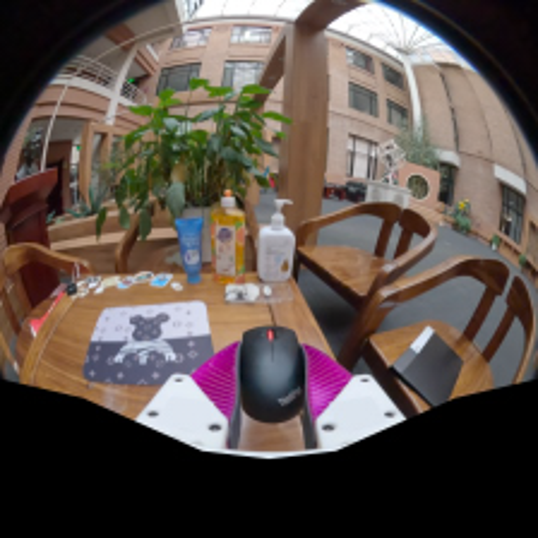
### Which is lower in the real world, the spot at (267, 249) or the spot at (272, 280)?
The spot at (272, 280).

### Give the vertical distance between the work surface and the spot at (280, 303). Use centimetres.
0.0 centimeters.

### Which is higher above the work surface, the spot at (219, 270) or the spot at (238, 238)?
The spot at (238, 238).

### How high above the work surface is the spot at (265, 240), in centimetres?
10.8 centimeters.

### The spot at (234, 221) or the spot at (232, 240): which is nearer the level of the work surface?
The spot at (232, 240).

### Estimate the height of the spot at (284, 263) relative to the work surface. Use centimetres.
5.0 centimeters.

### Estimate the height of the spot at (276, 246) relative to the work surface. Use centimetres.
9.4 centimeters.

